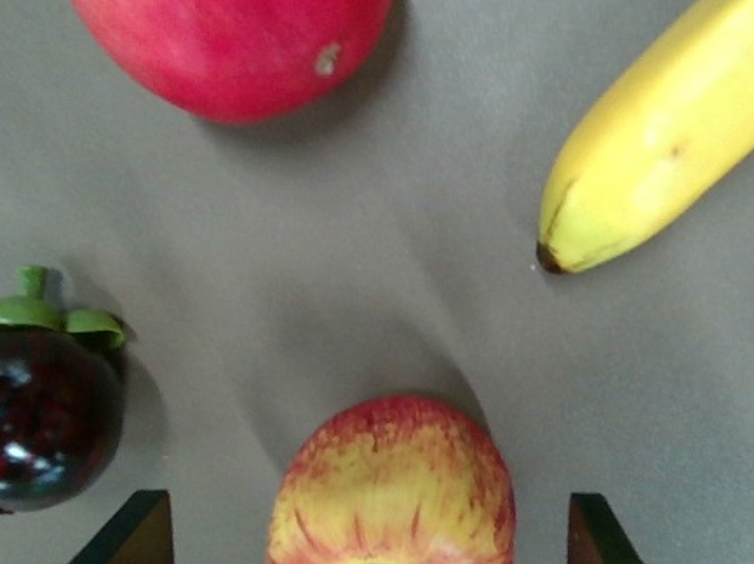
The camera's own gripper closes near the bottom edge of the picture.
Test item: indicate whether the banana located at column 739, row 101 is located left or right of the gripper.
Right
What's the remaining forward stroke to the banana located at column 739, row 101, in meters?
0.006 meters
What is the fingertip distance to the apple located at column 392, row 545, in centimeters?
0.9 centimeters
